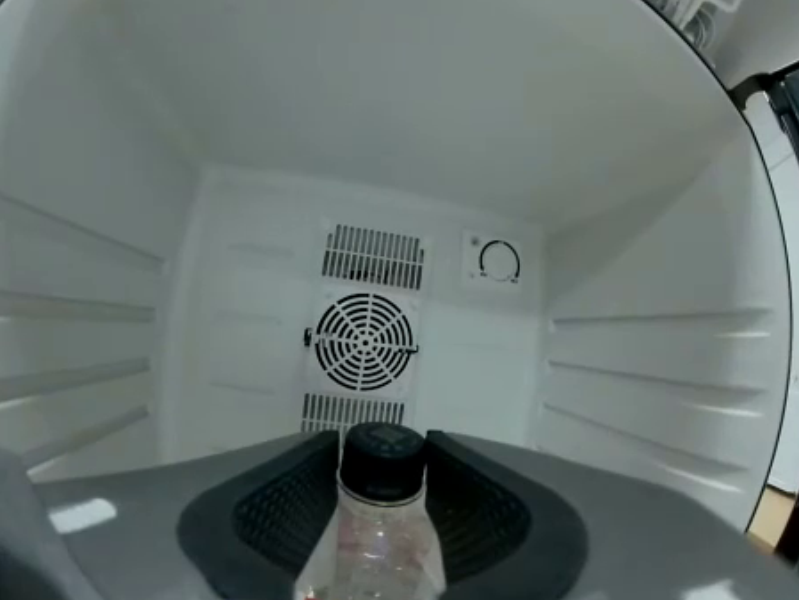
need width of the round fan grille 83 millimeters.
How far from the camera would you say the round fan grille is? 227 millimeters.
